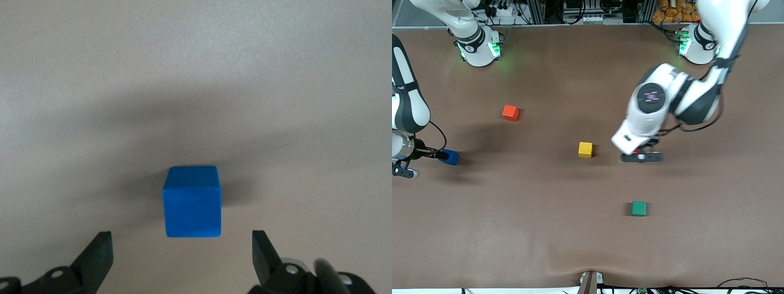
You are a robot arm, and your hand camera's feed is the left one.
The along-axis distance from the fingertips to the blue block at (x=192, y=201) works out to 3.6 cm.
